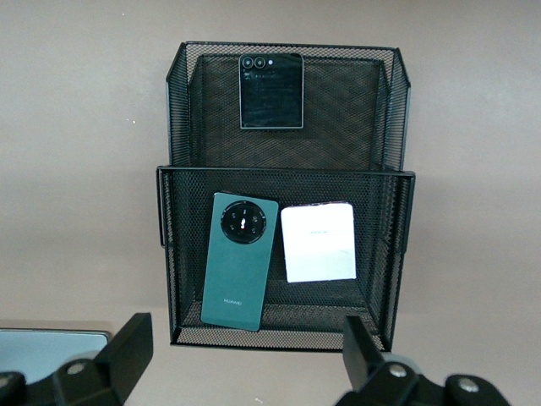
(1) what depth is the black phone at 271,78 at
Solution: Around 36.9 cm
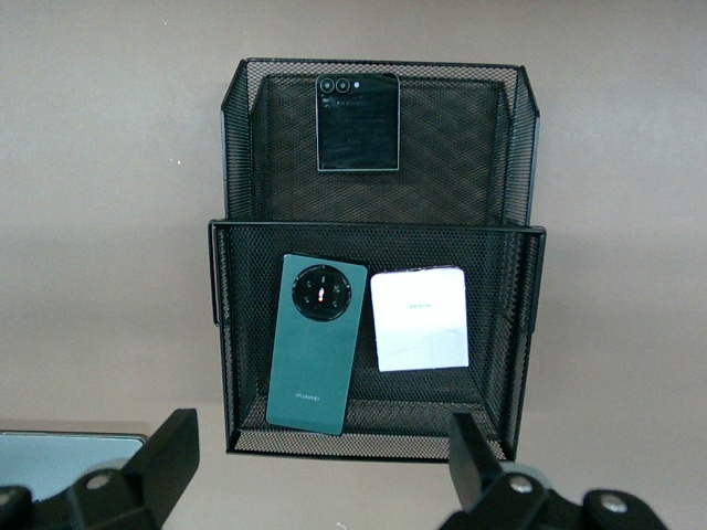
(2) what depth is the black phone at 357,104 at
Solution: Around 37.0 cm
